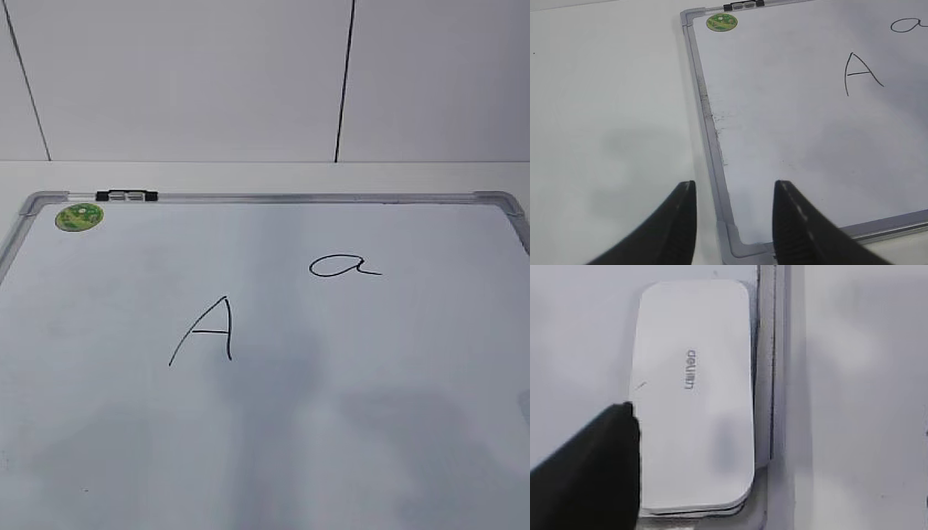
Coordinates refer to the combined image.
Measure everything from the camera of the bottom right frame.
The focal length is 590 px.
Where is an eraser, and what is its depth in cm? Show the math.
Pixel: (696, 394)
Edge pixels: (629, 399), (752, 396)
Size in pixels = sqrt((752 - 629)**2 + (399 - 396)**2) = 123 px
True size ~ 6.0 cm
Depth = focal length * true size / size in pixels = 590 * 6.0 / 123 = 28.8 cm
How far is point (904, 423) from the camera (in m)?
0.33
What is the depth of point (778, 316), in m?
0.36
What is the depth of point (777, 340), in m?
0.35
